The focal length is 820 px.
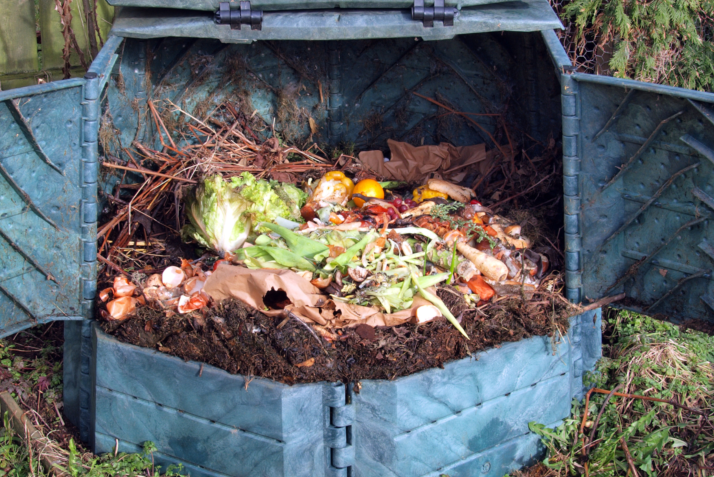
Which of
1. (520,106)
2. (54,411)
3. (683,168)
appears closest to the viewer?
(683,168)

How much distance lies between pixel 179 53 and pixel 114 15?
0.48m

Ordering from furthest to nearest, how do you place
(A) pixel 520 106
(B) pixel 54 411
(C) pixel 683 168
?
(A) pixel 520 106 > (B) pixel 54 411 > (C) pixel 683 168

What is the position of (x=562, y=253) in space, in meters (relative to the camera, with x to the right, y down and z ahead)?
(0.97, 0.07, 3.87)

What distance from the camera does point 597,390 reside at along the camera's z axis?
392 cm

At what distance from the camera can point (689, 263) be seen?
10.7 ft

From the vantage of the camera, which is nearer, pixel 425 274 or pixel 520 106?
pixel 425 274

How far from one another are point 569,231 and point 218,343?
1.60 meters

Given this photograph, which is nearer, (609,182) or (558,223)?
(609,182)

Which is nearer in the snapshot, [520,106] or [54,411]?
[54,411]

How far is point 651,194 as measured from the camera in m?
3.33

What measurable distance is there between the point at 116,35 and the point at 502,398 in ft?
7.61

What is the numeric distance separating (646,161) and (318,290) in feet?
4.72

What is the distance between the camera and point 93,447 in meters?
3.68

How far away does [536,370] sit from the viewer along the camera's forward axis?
11.7 ft

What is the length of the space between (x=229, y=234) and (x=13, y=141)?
1.07 m

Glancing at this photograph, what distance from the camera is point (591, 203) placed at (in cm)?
355

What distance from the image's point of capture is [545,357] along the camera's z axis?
3.57 metres

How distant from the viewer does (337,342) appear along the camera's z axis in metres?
3.21

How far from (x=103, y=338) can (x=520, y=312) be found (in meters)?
1.77

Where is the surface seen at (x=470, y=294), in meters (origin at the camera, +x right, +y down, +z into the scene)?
(0.49, 0.24, 3.55)

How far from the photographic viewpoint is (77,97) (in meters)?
3.33

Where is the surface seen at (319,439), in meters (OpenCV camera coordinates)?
(-0.15, 0.81, 3.28)
